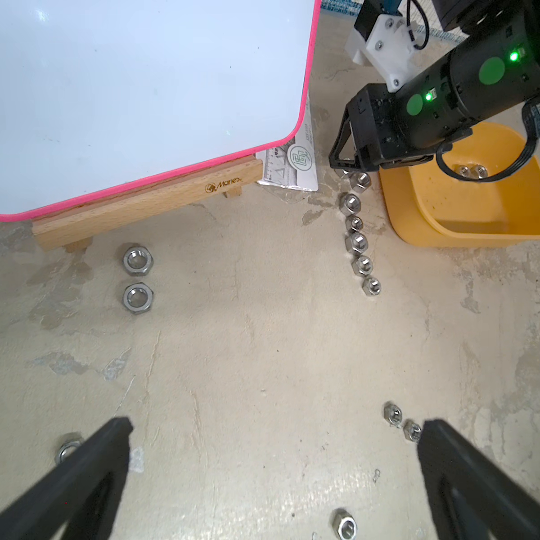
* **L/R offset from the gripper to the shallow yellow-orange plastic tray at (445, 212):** Right 23 centimeters.
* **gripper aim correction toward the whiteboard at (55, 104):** Left 14 centimeters, up 9 centimeters.
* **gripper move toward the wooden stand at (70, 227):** Left 15 centimeters, up 1 centimeter, forward 14 centimeters.
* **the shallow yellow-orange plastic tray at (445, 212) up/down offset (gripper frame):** It's 5 centimeters down in the gripper's frame.
